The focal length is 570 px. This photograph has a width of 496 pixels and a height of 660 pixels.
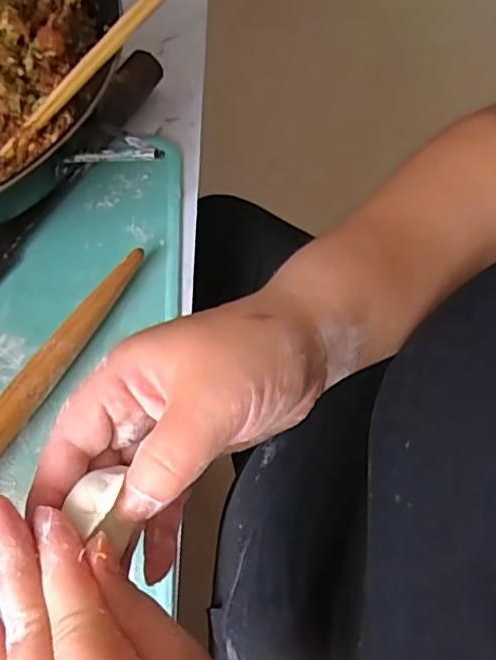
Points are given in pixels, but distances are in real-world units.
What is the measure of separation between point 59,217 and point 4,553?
1.168 feet

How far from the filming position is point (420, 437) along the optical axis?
0.687ft

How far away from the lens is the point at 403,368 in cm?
23.5

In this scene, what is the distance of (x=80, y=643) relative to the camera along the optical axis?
15.4 centimetres

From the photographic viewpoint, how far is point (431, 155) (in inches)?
12.44

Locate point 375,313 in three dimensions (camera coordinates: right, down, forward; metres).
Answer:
(0.051, -0.005, 0.251)

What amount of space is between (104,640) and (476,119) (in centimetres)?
30.7

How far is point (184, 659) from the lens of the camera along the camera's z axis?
17.8cm

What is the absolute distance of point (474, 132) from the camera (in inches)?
12.62

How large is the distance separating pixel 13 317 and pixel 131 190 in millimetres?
151

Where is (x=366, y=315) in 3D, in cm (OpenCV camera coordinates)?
(4.6, -0.4, 24.7)

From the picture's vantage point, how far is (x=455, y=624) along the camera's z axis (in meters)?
0.173

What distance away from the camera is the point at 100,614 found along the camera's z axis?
6.41 inches

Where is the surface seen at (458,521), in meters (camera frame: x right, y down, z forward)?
(0.064, 0.062, 0.186)

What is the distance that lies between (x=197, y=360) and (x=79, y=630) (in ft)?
0.307

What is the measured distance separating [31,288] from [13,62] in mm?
161

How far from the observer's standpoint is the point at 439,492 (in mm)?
195
